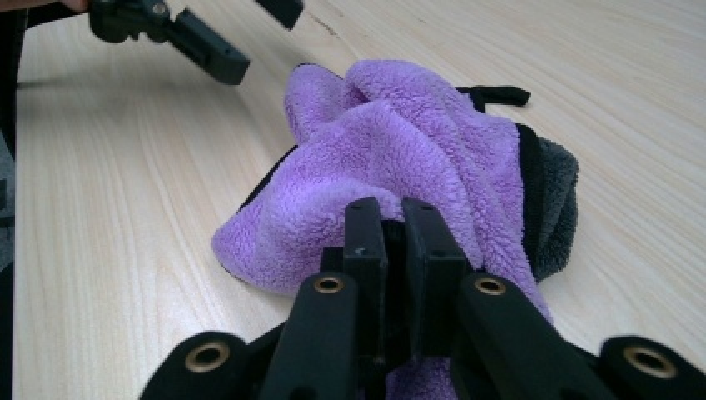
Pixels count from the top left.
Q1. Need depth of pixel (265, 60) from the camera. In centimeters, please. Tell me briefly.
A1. That's 30.8 centimetres.

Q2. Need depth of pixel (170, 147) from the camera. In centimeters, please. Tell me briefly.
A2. That's 24.7 centimetres.

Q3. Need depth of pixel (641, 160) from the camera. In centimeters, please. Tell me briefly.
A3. That's 22.0 centimetres.

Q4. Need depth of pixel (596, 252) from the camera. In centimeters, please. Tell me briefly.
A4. That's 18.4 centimetres.

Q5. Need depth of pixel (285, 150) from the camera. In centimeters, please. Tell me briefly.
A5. That's 24.0 centimetres.

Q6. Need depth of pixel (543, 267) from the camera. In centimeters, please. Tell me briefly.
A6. That's 16.3 centimetres.

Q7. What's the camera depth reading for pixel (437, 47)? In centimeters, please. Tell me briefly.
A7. Roughly 30.9 centimetres.

